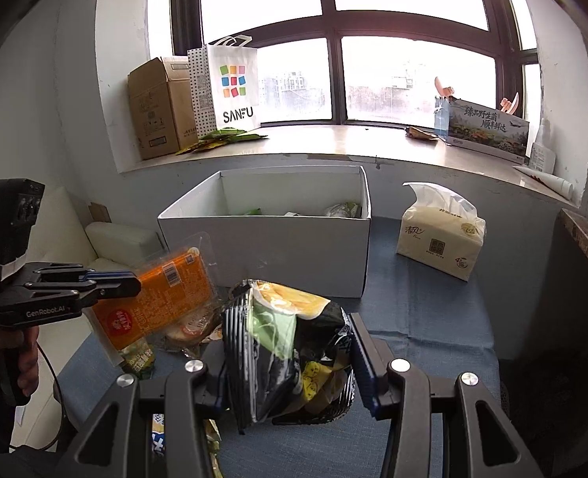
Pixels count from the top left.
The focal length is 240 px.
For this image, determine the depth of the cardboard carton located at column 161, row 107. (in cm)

68.7 cm, roughly.

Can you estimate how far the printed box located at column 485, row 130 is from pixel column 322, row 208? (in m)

approx 0.602 m

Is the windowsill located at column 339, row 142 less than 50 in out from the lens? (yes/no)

yes

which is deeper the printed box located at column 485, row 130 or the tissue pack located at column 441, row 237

Looks like the printed box.

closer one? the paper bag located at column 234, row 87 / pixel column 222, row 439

The closer one is pixel column 222, row 439.

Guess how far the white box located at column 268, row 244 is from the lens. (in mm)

The depth is 292 mm.

